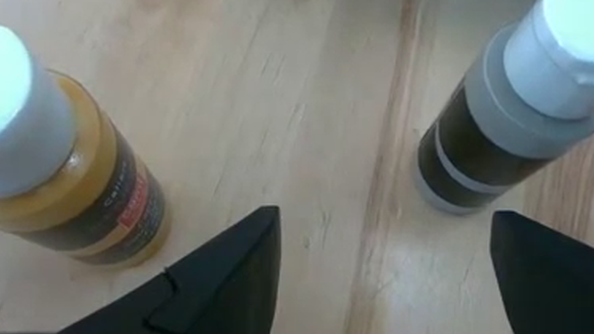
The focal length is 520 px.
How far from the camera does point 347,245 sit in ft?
0.59

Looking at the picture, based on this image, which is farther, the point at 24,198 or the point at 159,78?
the point at 159,78

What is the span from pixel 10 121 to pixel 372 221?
124 mm

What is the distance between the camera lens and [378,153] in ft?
0.62

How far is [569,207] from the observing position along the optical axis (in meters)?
0.19

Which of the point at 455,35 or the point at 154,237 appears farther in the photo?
the point at 455,35

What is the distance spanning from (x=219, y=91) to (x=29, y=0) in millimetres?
85

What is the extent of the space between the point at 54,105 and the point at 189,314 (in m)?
0.05

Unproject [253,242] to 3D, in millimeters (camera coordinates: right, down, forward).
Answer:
(-7, 13, 89)

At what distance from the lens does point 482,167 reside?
13.8 centimetres

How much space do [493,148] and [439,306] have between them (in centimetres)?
7.0

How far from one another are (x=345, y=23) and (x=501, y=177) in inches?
3.91

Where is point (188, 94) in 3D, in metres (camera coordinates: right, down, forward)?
(-0.040, -0.027, 0.196)

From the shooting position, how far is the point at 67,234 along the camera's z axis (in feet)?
0.40

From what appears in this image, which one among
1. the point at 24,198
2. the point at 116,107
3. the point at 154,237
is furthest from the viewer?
the point at 116,107

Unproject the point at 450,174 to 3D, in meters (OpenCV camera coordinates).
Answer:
(0.047, 0.002, 0.156)

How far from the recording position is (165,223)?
176mm

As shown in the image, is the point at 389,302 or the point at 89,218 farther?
the point at 389,302

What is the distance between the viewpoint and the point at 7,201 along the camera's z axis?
0.10 meters

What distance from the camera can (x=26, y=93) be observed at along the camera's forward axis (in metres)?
0.09

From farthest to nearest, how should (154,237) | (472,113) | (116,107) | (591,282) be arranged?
(116,107) → (154,237) → (472,113) → (591,282)

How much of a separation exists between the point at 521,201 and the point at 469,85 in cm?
7.9

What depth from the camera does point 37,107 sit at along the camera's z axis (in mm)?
91
